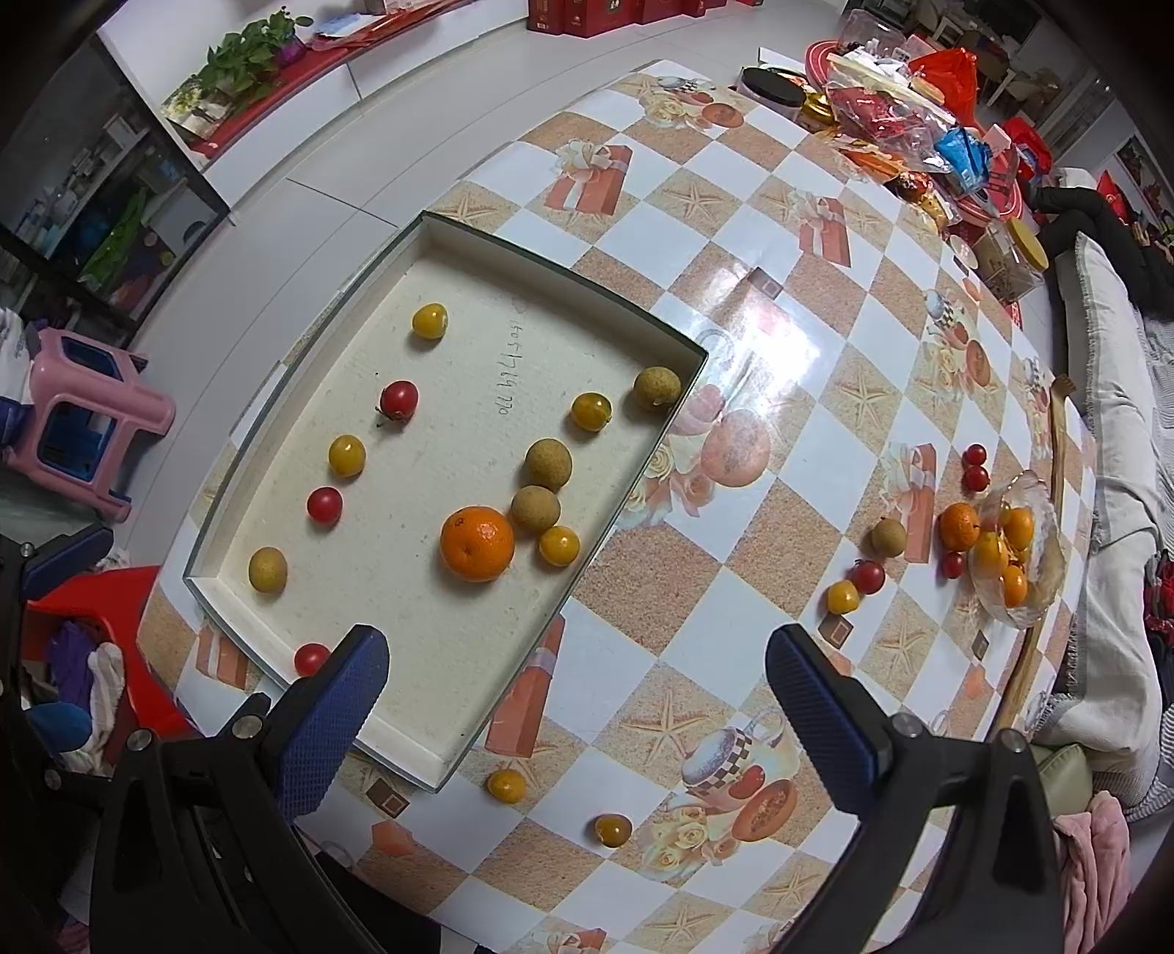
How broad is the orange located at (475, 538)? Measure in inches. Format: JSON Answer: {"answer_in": 1.5}
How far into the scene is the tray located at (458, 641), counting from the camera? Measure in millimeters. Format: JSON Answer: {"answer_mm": 241}
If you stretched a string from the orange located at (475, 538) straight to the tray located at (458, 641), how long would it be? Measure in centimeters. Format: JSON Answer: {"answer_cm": 6.8}
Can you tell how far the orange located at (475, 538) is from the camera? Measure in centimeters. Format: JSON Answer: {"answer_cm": 21.6}
